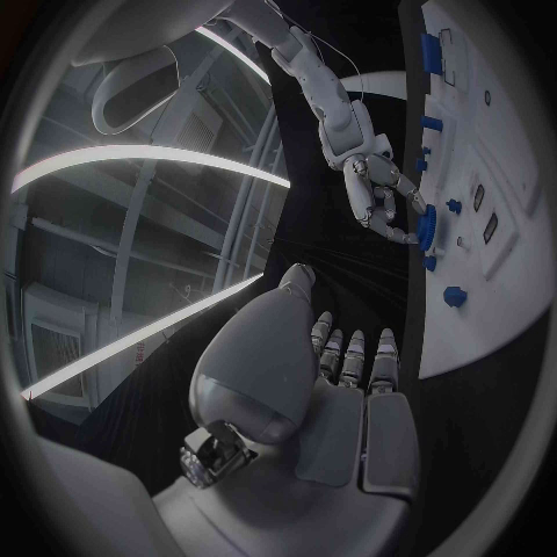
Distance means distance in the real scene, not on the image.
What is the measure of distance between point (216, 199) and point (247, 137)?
115.8 centimetres

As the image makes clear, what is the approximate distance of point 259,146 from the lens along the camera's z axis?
234.3 centimetres

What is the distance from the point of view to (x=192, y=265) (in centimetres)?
220.1

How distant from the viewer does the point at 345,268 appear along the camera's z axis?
1117mm

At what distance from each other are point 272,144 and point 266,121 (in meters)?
0.392

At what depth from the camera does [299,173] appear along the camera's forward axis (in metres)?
1.500

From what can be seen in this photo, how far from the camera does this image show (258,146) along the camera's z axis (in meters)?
2.333

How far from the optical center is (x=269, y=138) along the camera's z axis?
7.706ft

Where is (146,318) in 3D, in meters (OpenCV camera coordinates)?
(-2.010, 0.454, 1.837)

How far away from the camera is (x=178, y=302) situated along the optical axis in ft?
7.302

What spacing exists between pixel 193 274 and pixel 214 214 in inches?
32.62

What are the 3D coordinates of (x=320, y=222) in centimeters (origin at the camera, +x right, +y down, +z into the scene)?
(37.4, -43.2, 136.7)

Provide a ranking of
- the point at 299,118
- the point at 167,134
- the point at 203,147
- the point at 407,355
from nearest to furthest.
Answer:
1. the point at 407,355
2. the point at 299,118
3. the point at 167,134
4. the point at 203,147

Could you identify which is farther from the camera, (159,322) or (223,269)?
(223,269)

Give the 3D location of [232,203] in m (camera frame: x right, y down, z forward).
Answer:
(-0.825, -1.084, 2.541)

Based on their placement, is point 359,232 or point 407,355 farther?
point 359,232

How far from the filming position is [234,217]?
2.321 meters

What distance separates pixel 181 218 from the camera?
180.2cm

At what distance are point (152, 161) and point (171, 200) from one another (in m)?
0.510

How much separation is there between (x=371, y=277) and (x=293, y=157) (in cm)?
119.6

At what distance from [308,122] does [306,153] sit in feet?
0.851

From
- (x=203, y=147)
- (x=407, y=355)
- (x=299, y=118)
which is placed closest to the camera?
(x=407, y=355)

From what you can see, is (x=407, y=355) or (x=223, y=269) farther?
(x=223, y=269)
